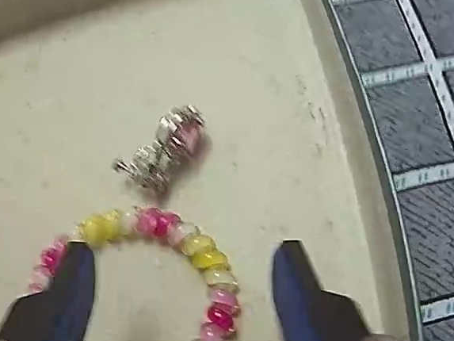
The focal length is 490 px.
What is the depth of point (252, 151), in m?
0.167
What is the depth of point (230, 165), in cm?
16.7
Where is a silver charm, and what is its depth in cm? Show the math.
Pixel: (178, 137)
Edge pixels: (135, 182), (201, 116)
Size in pixels = sqrt((201 - 135)^2 + (182 - 116)^2) = 93 px
Real size: about 3.2 cm
Depth = focal length * real size / size in pixels = 490 * 3.2 / 93 = 16.9 cm
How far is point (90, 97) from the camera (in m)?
0.201
